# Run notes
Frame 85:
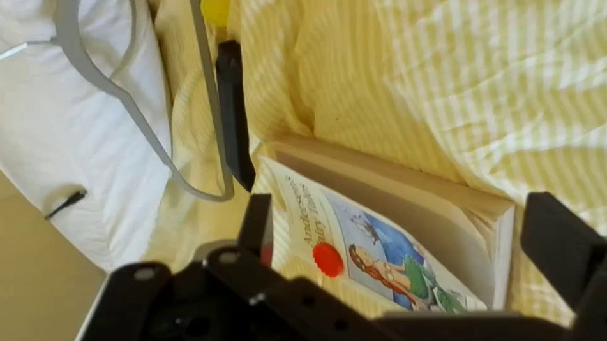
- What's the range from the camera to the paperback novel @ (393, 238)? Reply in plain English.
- Depth: 32.4 cm.
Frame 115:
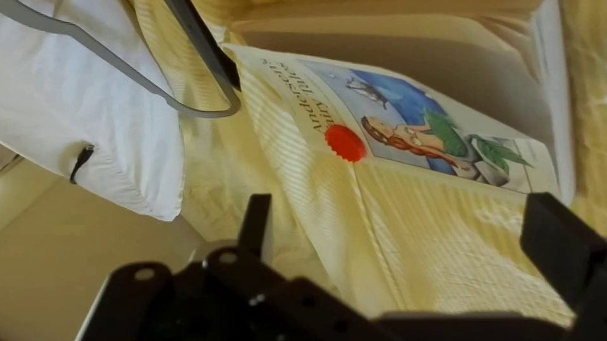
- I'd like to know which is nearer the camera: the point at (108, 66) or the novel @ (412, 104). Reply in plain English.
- The novel @ (412, 104) is closer.
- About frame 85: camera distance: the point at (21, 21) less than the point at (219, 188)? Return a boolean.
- true
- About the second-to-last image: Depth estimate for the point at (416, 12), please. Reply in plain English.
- The camera is 23.6 cm from the point at (416, 12).
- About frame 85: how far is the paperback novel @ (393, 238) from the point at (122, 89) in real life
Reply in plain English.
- Looks like 33.2 cm.
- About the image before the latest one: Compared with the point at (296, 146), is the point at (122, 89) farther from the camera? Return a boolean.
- true
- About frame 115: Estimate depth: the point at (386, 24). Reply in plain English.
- 22.0 cm from the camera.
